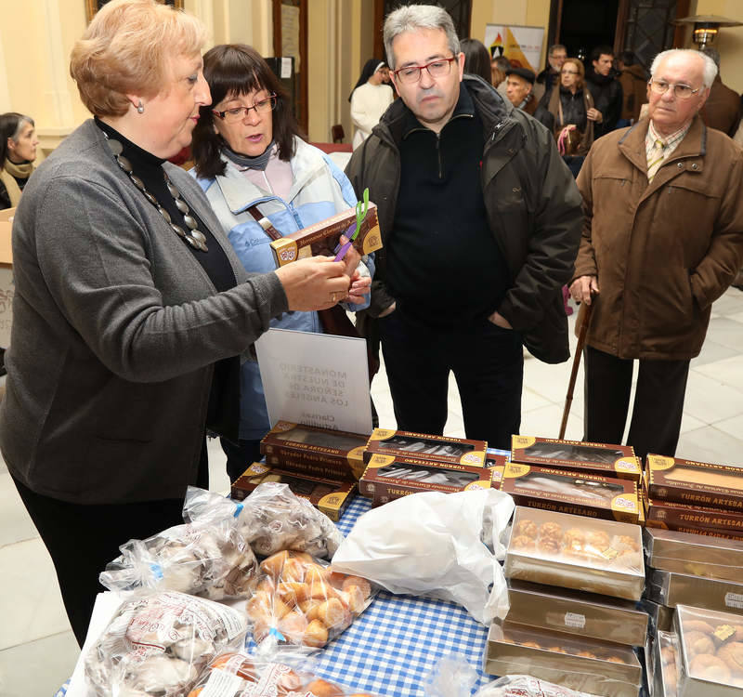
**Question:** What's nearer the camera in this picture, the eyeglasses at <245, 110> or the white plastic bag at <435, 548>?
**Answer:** The white plastic bag

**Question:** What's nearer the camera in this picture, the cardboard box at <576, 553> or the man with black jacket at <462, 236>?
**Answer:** The cardboard box

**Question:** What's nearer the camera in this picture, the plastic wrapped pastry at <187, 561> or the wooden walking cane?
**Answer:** The plastic wrapped pastry

